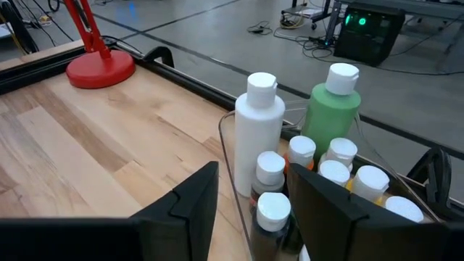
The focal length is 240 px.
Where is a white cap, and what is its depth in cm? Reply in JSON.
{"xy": [344, 72], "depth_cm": 22.3}
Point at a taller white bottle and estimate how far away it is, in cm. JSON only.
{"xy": [259, 106], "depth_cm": 22.0}
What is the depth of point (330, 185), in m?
0.080
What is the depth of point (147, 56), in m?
0.561
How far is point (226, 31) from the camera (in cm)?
315.0
